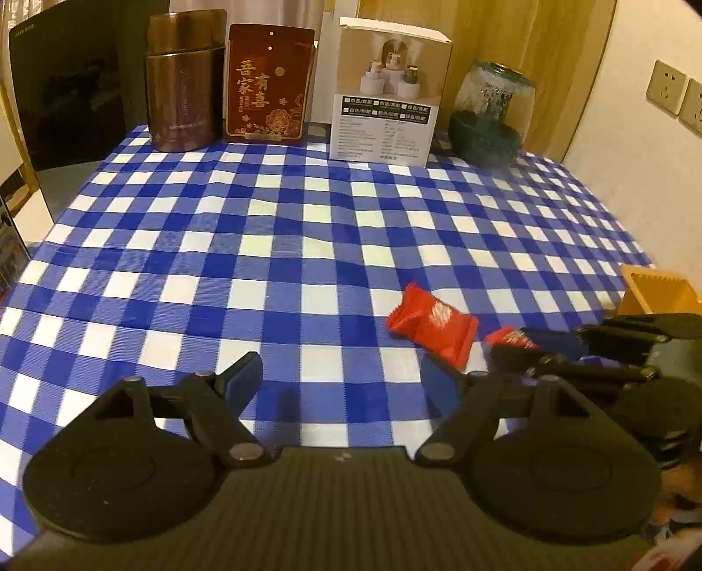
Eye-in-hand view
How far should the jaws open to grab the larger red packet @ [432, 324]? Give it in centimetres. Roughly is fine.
Just about 4 centimetres.

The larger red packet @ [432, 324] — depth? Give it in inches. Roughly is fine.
I'd say 9 inches.

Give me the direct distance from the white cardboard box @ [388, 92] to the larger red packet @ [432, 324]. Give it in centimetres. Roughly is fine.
Somewhere around 28 centimetres.

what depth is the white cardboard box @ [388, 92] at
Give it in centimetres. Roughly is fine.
It's 35 centimetres away.

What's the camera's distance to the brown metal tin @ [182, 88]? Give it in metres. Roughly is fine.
It's about 0.33 metres away.

